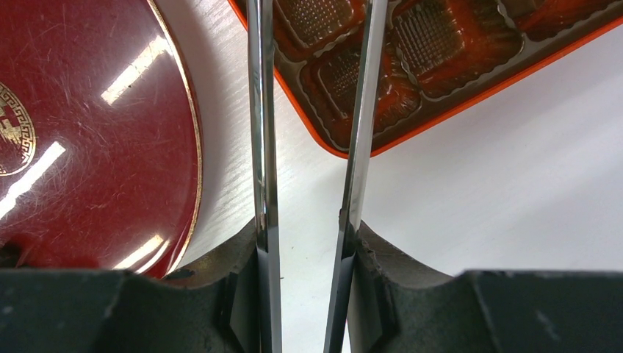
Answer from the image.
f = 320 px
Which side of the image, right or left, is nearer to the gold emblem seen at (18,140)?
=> left
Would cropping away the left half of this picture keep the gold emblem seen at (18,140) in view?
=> no
